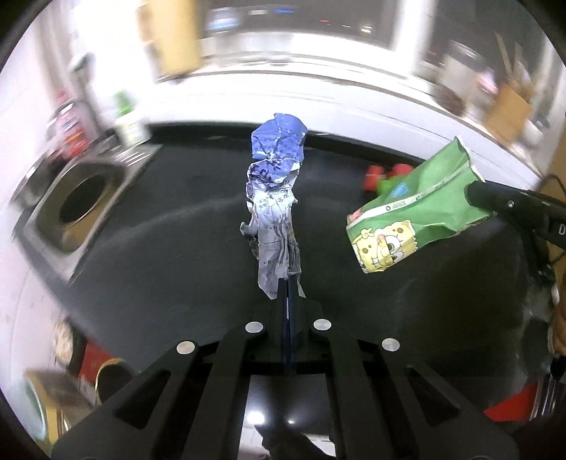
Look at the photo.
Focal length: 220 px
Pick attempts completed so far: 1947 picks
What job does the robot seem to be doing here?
It seems to be picking up and clearing wrappers or bags from a kitchen counter.
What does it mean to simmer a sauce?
To cook it gently just below boiling
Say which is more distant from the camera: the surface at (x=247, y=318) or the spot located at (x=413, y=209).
Probably the surface at (x=247, y=318).
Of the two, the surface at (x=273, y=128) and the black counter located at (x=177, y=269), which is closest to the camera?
The surface at (x=273, y=128) sits closer.
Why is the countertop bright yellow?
It isn't yellow; the countertop is black.
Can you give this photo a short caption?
Robot grippers handling packaging in a kitchen
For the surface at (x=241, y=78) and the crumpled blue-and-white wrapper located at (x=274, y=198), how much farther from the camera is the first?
Something like 235mm.
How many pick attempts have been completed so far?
1947 picks
